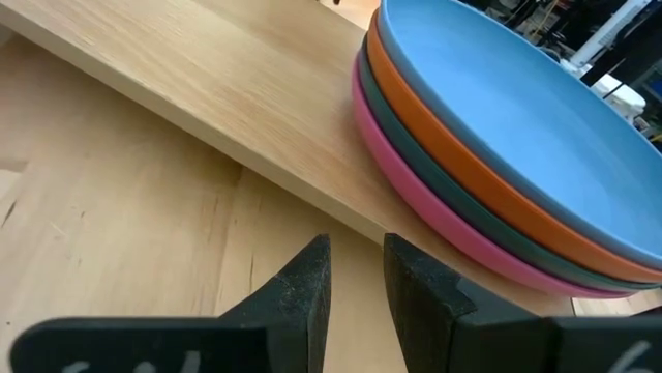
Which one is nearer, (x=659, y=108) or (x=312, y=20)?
(x=312, y=20)

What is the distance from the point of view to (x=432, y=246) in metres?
0.15

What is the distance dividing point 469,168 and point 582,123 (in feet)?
0.60

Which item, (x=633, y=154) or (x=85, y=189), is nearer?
(x=85, y=189)

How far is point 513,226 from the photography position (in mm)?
123

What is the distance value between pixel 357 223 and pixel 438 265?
0.07 metres

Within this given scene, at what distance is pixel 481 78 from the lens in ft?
0.79

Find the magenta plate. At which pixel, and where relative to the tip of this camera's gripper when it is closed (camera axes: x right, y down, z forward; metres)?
(403, 192), offset (0.022, -0.017, 0.036)

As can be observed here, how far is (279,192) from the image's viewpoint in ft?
0.65

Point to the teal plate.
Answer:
[414,155]

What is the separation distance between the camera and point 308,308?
0.201 feet

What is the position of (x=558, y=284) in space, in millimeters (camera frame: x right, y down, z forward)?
(92, 39, 134)

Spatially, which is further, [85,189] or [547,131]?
[547,131]

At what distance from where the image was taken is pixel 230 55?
18.6 centimetres

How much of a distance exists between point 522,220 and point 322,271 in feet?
0.27

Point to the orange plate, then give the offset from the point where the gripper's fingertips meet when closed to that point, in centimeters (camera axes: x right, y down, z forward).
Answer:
(455, 166), offset (3.5, -2.7, 1.3)

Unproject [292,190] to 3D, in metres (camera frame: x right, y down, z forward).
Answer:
(-0.017, 0.001, 0.154)

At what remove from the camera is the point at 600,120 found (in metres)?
0.24

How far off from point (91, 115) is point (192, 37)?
0.07 m

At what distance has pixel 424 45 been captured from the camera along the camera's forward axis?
8.40 inches
